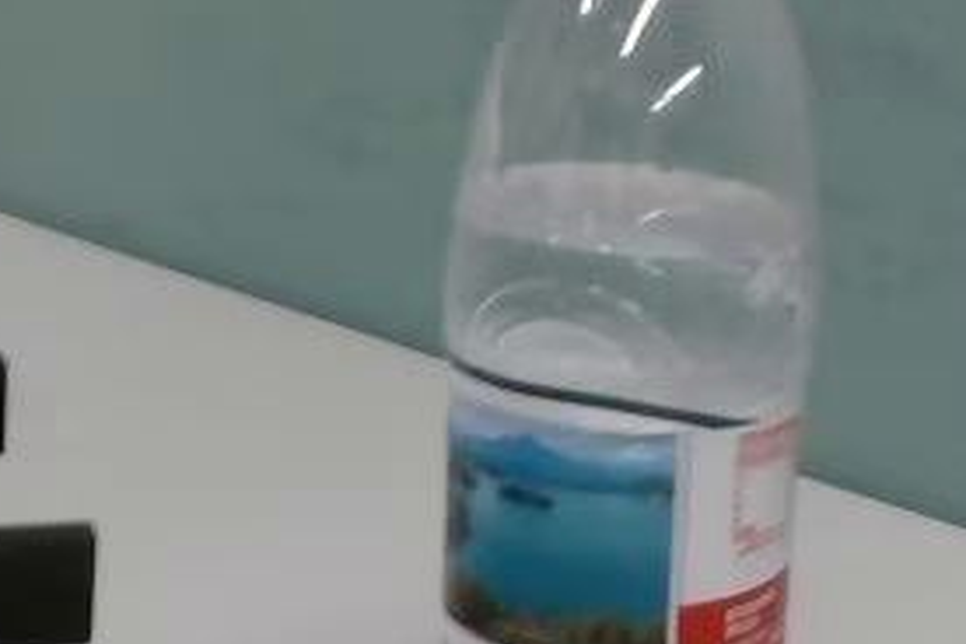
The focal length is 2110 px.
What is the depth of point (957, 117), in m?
0.633
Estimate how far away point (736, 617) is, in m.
0.358
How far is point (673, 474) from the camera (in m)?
0.342
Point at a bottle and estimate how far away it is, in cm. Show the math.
Pixel: (631, 243)
Edge pixels: (452, 373), (805, 377)
Apparent size = sqrt((805 - 452)^2 + (377 - 373)^2) = 353 px
Real size ≈ 5.9 cm
Depth = focal length * real size / apparent size = 2110 * 5.9 / 353 = 35.3 cm
